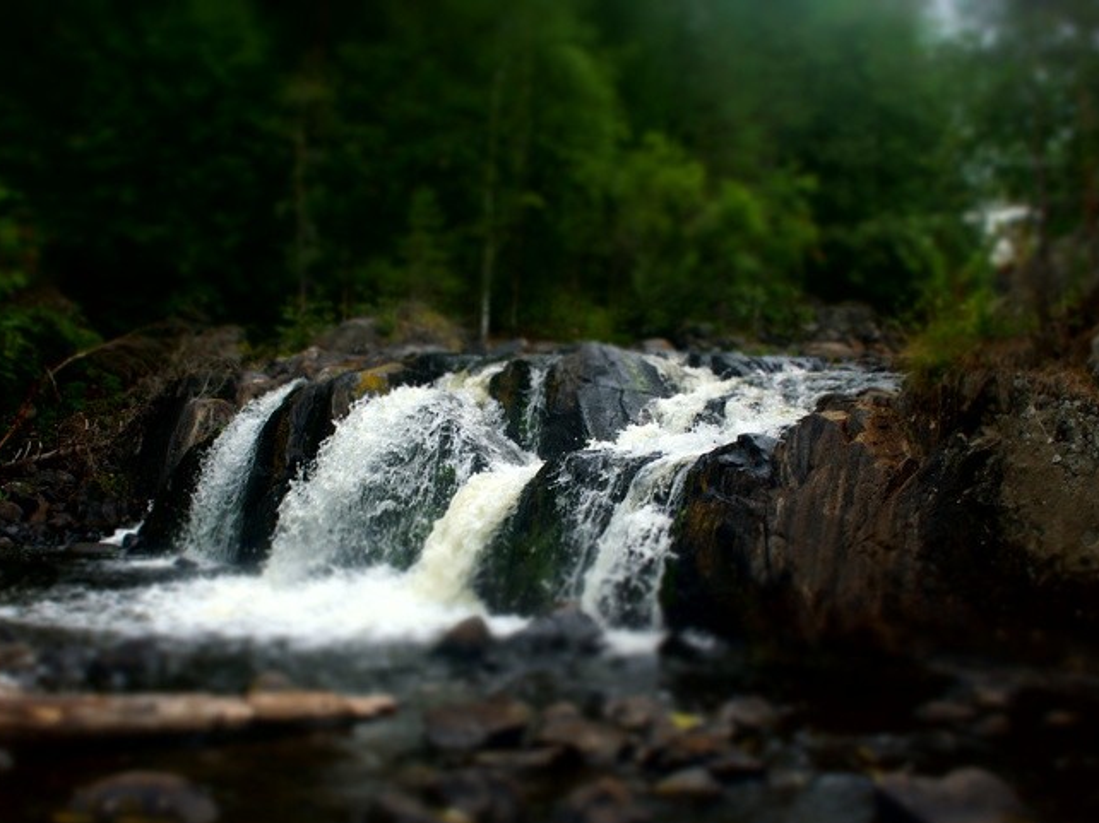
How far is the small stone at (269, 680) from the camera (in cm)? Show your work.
Edge pixels: (248, 687), (296, 685)
Physical size: about 33.8 cm
Apparent size = sqrt((296 - 248)^2 + (687 - 685)^2) = 48 px
Focal length: about 940 px
Distance = focal length * physical size / apparent size = 940 * 33.8 / 48 = 661.9 cm
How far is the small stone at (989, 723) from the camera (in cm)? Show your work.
Edge pixels: (972, 730), (1010, 720)
Physical size: about 25.4 cm
Apparent size = sqrt((1010 - 972)^2 + (730 - 720)^2) = 39 px
Distance = focal length * physical size / apparent size = 940 * 25.4 / 39 = 612.2 cm
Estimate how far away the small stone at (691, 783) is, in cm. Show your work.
Edge pixels: (654, 785), (721, 785)
Physical size: about 37.6 cm
Apparent size = 721 - 654 = 67 px
Distance = focal length * physical size / apparent size = 940 * 37.6 / 67 = 527.5 cm
